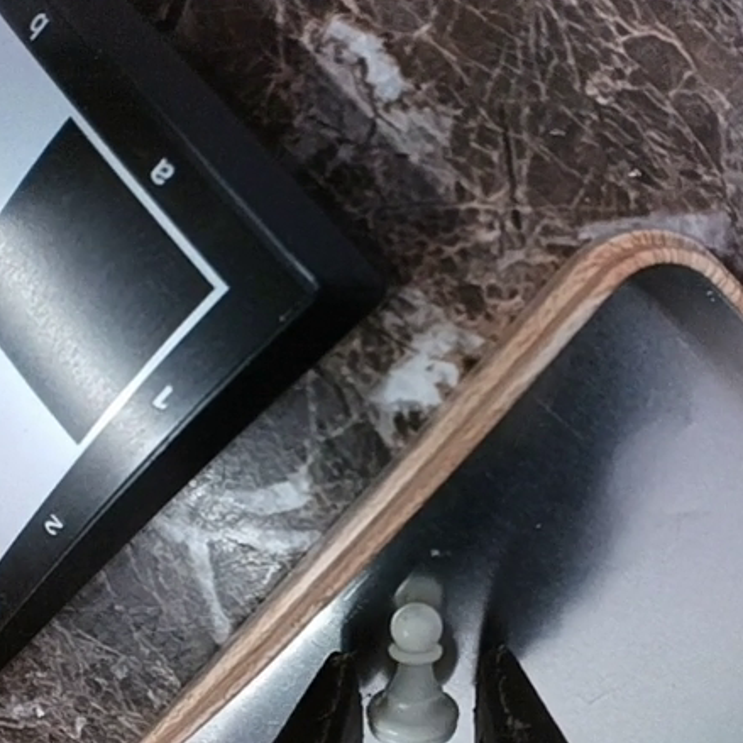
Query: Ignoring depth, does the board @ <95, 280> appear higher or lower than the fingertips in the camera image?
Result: higher
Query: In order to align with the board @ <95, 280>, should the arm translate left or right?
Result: left
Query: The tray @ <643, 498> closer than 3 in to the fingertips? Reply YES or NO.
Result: YES
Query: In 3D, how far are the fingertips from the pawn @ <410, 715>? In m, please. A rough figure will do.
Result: 0.01 m
